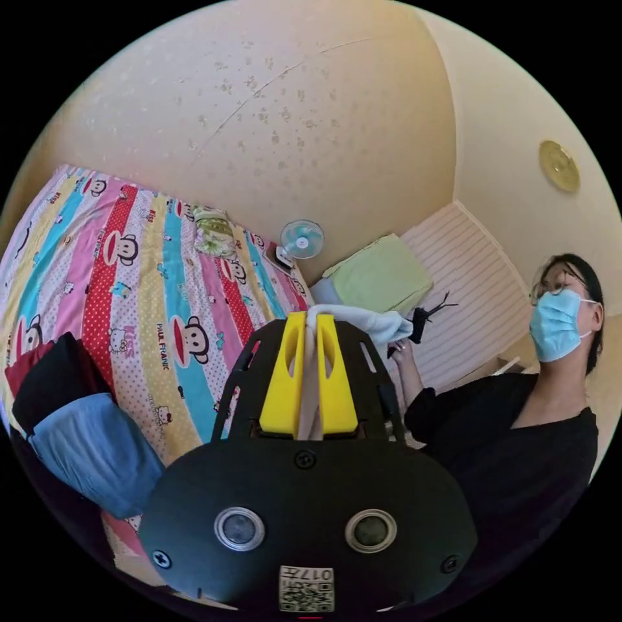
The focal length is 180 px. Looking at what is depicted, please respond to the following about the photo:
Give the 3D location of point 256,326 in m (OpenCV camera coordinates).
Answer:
(-0.277, 0.042, 0.858)

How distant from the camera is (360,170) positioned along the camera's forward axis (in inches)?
46.95

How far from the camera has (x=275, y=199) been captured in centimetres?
119.5

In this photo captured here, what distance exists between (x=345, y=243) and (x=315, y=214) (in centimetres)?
66.2

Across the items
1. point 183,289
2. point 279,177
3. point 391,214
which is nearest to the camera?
point 183,289

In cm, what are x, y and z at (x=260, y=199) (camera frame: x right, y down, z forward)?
(-39.1, -85.6, 114.3)

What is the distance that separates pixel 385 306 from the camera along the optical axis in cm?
204.3

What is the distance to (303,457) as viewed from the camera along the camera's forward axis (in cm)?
4.9

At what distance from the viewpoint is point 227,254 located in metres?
0.949

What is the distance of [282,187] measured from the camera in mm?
1127

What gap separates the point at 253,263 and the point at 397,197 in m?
1.655

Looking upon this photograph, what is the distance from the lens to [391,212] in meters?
1.784

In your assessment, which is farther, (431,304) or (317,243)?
(431,304)

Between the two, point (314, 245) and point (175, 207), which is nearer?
point (175, 207)

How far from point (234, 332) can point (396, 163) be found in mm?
1851

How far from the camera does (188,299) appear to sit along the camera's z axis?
2.076 ft

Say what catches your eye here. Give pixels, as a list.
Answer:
- masked person [518, 428]
- beige sweatshirt [382, 324]
- striped cartoon sheet [148, 286]

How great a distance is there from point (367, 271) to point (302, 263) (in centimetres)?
80.5
